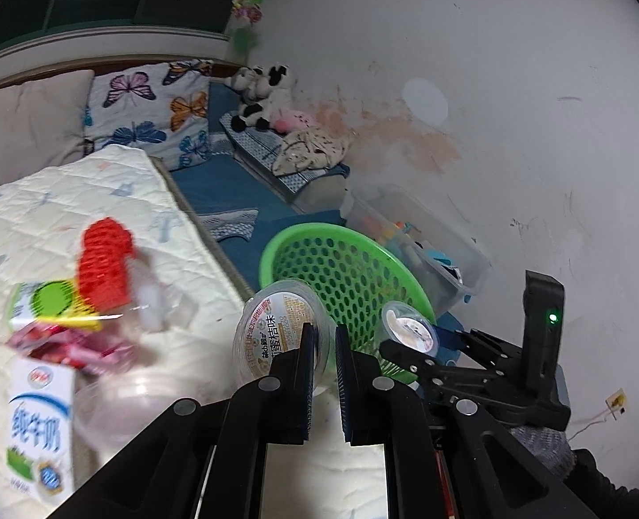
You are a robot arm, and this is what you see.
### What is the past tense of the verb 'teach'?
Taught

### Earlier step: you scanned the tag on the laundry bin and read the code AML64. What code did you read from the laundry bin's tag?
The code you read was AML64.

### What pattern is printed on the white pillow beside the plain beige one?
The white pillow is printed with butterflies in several colors.

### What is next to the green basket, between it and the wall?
A clear plastic storage box

### What's the z-distance of the green basket seen at [344, 267] from the camera? Answer in m. Digits only.
0.485

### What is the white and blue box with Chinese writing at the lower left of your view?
It is a carton of milk.

